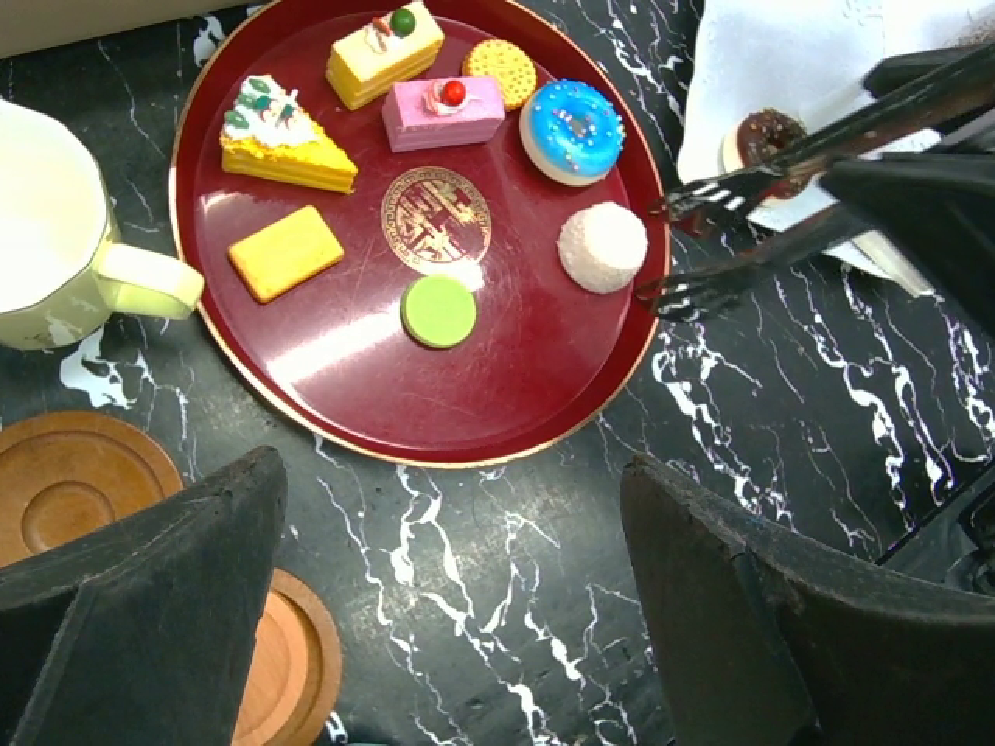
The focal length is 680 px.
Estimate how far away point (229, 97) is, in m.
0.378
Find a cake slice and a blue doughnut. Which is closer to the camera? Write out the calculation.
Cake slice: at (277, 148), depth ~ 35.4 cm
Blue doughnut: at (576, 125), depth ~ 42.1 cm
Compare the depths: 35.4 < 42.1
Answer: cake slice
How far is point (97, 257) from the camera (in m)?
0.253
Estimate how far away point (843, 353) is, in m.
0.509
